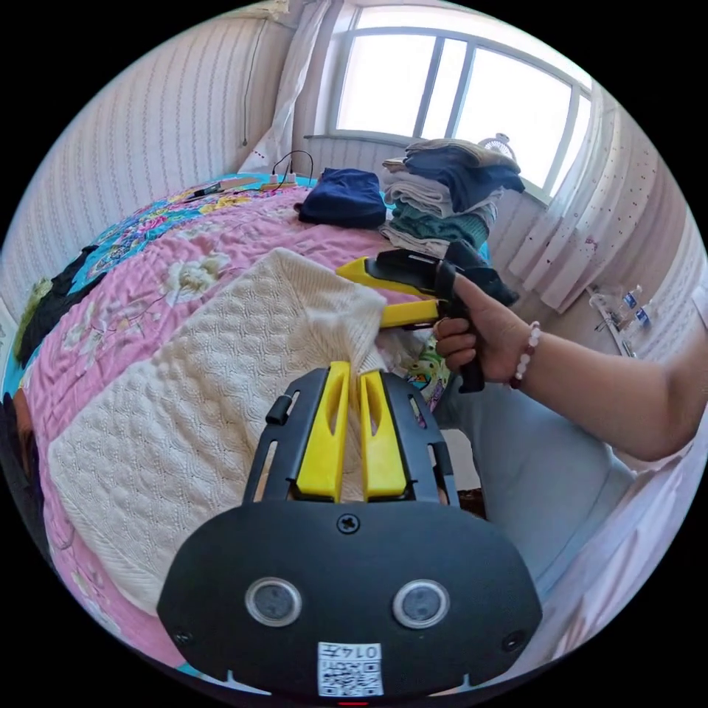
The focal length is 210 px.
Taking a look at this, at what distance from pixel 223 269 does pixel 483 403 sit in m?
0.523

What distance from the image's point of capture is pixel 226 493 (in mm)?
148

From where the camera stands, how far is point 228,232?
1.403 feet

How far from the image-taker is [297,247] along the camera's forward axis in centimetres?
41.2

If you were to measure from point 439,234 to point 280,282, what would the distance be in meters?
0.417

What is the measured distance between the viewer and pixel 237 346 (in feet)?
0.700

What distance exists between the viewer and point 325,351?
231 millimetres

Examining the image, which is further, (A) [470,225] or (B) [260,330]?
(A) [470,225]

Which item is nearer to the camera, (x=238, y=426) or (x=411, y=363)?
(x=238, y=426)

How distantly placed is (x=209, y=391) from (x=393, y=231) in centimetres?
56.2

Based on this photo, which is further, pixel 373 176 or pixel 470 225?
pixel 373 176

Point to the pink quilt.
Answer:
(147, 258)

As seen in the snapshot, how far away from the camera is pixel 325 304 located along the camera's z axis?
25.2cm

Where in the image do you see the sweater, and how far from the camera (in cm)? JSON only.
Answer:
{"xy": [199, 383], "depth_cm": 18.3}

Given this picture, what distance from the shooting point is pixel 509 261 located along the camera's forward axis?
120.1 cm

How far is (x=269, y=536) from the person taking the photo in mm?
40

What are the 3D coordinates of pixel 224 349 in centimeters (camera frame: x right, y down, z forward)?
(-15.0, -1.3, 20.6)

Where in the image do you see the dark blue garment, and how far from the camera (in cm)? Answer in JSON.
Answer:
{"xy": [343, 195], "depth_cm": 49.7}

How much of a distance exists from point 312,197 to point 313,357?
0.549 meters

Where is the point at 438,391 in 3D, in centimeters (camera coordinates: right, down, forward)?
(12.3, 4.7, 30.0)

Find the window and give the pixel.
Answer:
[457, 96]
